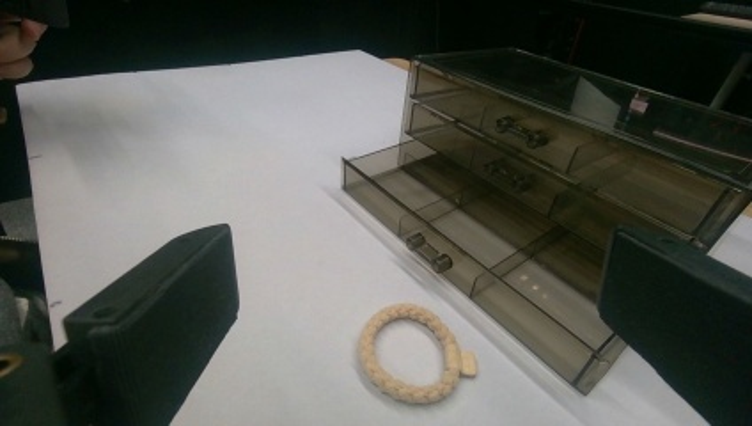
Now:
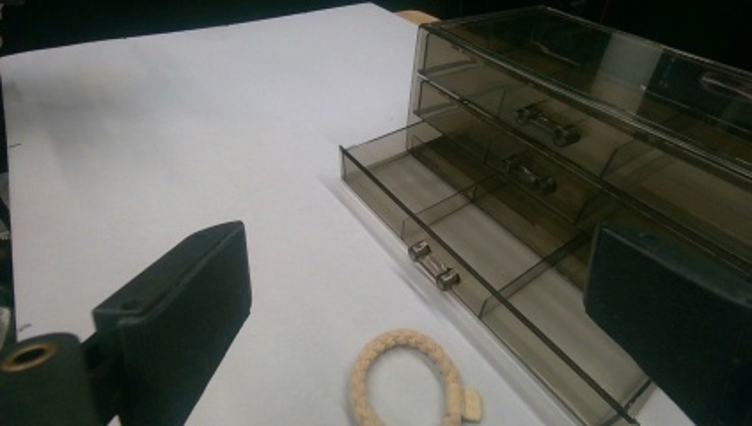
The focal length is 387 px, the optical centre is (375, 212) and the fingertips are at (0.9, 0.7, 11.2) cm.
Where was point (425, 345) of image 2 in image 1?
[424, 316]
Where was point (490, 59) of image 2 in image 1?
[472, 81]
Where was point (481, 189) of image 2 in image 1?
[467, 196]
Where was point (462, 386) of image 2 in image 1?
[458, 348]
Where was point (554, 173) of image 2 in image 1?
[528, 174]
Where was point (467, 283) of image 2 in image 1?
[458, 267]
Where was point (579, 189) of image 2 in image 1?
[550, 185]
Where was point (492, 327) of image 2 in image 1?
[481, 304]
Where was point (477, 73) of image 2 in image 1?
[463, 99]
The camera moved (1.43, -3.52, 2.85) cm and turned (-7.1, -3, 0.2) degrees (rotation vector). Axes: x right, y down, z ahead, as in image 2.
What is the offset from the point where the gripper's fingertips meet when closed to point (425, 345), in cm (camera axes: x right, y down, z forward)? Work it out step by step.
Match in image 1: (424, 316)
Lens distortion: small
Corrected for the turn = (424, 316) rotated by (7.1, 3, -0.2) degrees = (444, 266)
Shift in y = 266 - 345 = -79 px
Pixels from centre = 266 - 212 = 54 px
Depth = (focal length × move down - pixels from centre × move ahead) / shift = (387 × (-3.52) - 54 × 2.85) / (-79) = (-1362.24 - 153.9) / (-79) = -1516.14 / (-79) = 19.2 cm
Right of the camera = (x - centre x) × depth / focal length = (425 - 375) × 19.2 / 387 = 2.5 cm
Down from the camera = (y - centre y) × depth / focal length = (345 - 212) × 19.2 / 387 = 6.6 cm
From the fingertips = (right, down, depth) - fingertips = (2.5, 6.6, 19.2) - (0.9, 0.7, 11.2) = (1.6, 5.9, 8.0) cm
If I closed now, would that point be between the fingertips? no
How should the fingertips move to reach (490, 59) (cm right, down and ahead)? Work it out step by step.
Match in image 1: (472, 81)
Lens distortion: small
Corrected for the turn = (472, 81) rotated by (7.1, 3, -0.2) degrees = (499, 22)
Shift in y = 22 - 59 = -37 px
Pixels from centre = 22 - 212 = -190 px
Depth = (focal length × move down - pixels from centre × move ahead) / shift = (387 × (-3.52) - (-190) × 2.85) / (-37) = (-1362.24 - (-541.5)) / (-37) = -820.74 / (-37) = 22.2 cm
Right of the camera = (x - centre x) × depth / focal length = (490 - 375) × 22.2 / 387 = 6.6 cm
Down from the camera = (y - centre y) × depth / focal length = (59 - 212) × 22.2 / 387 = -8.8 cm
From the fingertips = (right, down, depth) - fingertips = (6.6, -8.8, 22.2) - (0.9, 0.7, 11.2) = (5.7, -9.5, 11.0) cm
If I closed now, would that point be between the fingertips? no
